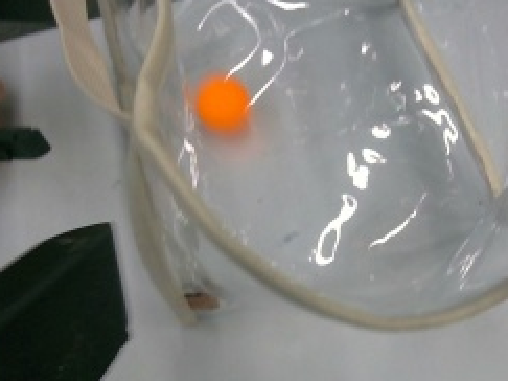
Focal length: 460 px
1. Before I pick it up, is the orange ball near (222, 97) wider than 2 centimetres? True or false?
True
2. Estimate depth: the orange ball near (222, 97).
The orange ball near (222, 97) sits about 337 millimetres away.
